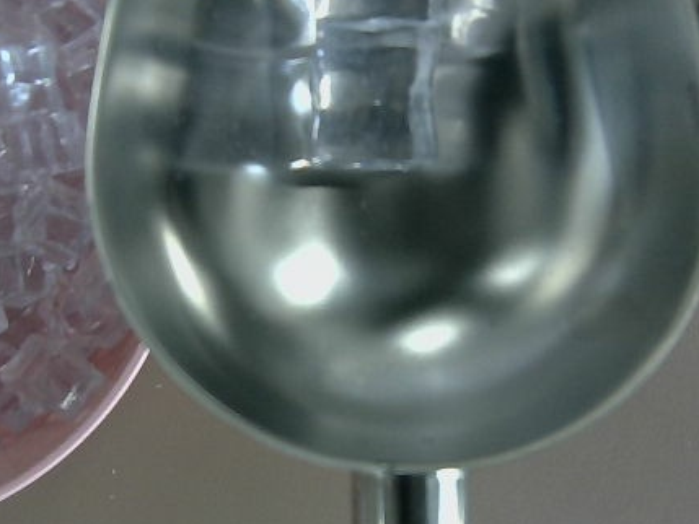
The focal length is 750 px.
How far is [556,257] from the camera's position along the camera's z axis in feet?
0.443

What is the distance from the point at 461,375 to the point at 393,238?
1.07 inches

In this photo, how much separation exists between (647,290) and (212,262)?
76mm

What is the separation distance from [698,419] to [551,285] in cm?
23.1

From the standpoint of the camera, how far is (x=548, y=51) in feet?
0.455

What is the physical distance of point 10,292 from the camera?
0.844 ft

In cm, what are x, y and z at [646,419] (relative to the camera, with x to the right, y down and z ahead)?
(12.7, 6.8, 32.2)

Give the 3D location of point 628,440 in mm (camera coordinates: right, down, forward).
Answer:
(119, 77, 321)

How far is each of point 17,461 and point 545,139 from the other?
0.611 feet

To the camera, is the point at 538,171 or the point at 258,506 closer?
the point at 538,171

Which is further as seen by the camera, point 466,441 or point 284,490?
point 284,490

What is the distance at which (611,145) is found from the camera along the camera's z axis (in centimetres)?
13.7

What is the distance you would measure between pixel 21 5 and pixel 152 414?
0.526 feet

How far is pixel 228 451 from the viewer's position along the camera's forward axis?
0.309 metres

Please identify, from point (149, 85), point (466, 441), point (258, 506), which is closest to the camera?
point (466, 441)

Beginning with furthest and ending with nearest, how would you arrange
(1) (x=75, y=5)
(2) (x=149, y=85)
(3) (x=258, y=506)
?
(3) (x=258, y=506) > (1) (x=75, y=5) > (2) (x=149, y=85)

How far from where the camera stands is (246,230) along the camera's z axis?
0.134 metres

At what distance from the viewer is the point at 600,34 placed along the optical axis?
0.135 metres

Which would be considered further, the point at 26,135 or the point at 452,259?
the point at 26,135

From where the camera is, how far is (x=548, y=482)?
31.8cm

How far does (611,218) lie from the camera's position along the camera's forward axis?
135 mm

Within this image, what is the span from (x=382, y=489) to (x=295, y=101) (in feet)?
0.241

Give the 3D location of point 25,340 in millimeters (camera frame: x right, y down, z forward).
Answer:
(-112, 27, 258)
